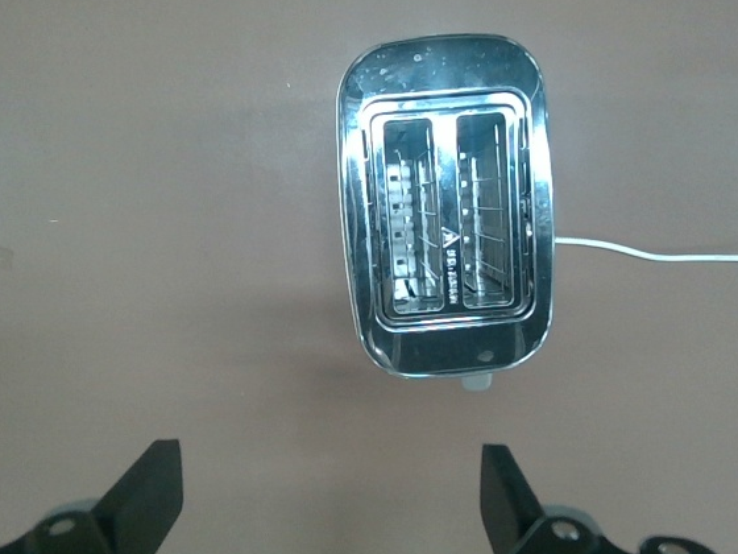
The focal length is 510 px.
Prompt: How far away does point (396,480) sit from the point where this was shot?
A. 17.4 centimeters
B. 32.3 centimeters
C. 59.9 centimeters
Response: C

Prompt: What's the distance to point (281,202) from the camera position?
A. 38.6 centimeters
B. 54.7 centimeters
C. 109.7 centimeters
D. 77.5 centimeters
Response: B

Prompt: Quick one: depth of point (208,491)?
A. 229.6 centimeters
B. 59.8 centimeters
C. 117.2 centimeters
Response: B

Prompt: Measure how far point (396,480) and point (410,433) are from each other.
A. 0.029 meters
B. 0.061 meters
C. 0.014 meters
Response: B

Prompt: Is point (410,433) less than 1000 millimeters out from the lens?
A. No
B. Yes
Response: B

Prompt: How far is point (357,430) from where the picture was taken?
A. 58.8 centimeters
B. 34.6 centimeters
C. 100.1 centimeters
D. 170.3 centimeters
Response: A

